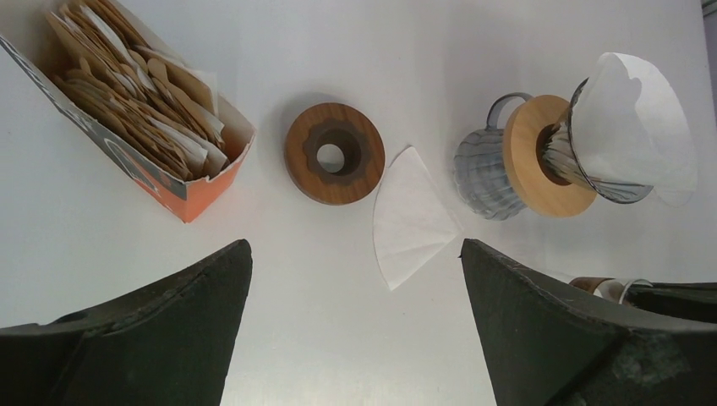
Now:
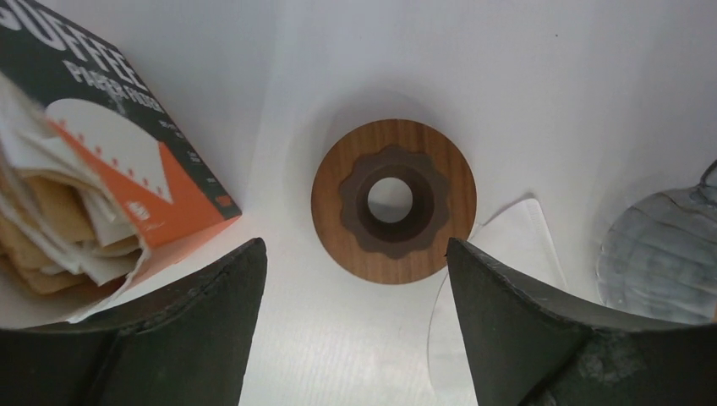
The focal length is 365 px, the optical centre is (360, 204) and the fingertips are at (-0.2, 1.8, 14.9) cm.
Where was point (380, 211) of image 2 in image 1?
[326, 166]
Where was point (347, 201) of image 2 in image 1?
[309, 154]
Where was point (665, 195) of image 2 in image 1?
[476, 133]
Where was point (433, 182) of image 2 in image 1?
[356, 136]
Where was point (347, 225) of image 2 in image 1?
[311, 169]
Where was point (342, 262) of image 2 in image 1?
[313, 194]
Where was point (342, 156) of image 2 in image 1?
[301, 127]
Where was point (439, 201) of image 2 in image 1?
[363, 147]
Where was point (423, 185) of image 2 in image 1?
[351, 140]
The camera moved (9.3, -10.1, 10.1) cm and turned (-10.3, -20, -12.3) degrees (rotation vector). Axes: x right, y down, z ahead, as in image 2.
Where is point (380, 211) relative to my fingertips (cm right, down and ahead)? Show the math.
In image 1: (326, 166)
Lens distortion: small
With the camera's turn undone = (326, 166) rotated by (10.3, 20, 12.3) degrees = (473, 102)
Shift in y = 102 − 211 = -109 px
Pixels from centre = 102 − 204 = -102 px
Depth = (focal length × move down − pixels from centre × move ahead) / shift = (365 × (-10.1) − (-102) × 10.1) / (-109) = (-3686.5 − (-1030.2)) / (-109) = -2656.3 / (-109) = 24.4 cm
Right of the camera = (x − centre x) × depth / focal length = (380 − 360) × 24.4 / 365 = 1.3 cm
Down from the camera = (y − centre y) × depth / focal length = (211 − 204) × 24.4 / 365 = 0.5 cm
Offset = (right, down, depth) − fingertips = (1.3, 0.5, 24.4) − (-0.2, 1.8, 14.9) = (1.5, -1.3, 9.5) cm
If I closed now, would that point be between the fingertips? no
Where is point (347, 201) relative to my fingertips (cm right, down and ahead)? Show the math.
In image 1: (309, 154)
Lens distortion: small
With the camera's turn undone = (309, 154) rotated by (10.3, 20, 12.3) degrees = (458, 87)
Shift in y = 87 − 201 = -114 px
Pixels from centre = 87 − 204 = -117 px
Depth = (focal length × move down − pixels from centre × move ahead) / shift = (365 × (-10.1) − (-117) × 10.1) / (-114) = (-3686.5 − (-1181.7)) / (-114) = -2504.8 / (-114) = 22.0 cm
Right of the camera = (x − centre x) × depth / focal length = (347 − 360) × 22.0 / 365 = -0.8 cm
Down from the camera = (y − centre y) × depth / focal length = (201 − 204) × 22.0 / 365 = -0.2 cm
Offset = (right, down, depth) − fingertips = (-0.8, -0.2, 22.0) − (-0.2, 1.8, 14.9) = (-0.6, -2.0, 7.1) cm
If I closed now, would that point be between the fingertips? no
